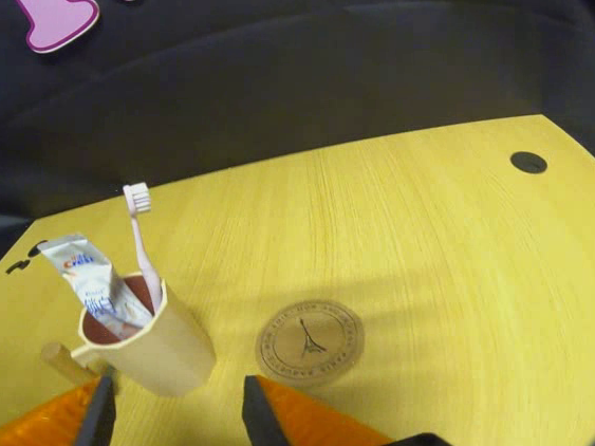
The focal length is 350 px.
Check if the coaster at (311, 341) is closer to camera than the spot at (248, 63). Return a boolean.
true
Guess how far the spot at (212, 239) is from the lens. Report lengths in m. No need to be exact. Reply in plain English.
0.42 m, roughly.
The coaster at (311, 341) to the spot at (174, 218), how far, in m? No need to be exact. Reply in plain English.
~0.31 m
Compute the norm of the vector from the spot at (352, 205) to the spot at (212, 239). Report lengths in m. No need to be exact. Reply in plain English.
approx 0.18 m
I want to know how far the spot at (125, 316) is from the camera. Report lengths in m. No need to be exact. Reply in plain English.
The camera is 0.21 m from the spot at (125, 316).
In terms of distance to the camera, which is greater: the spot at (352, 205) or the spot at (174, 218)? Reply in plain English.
I think the spot at (174, 218).
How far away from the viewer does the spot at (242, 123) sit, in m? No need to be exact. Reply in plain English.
Around 0.48 m.
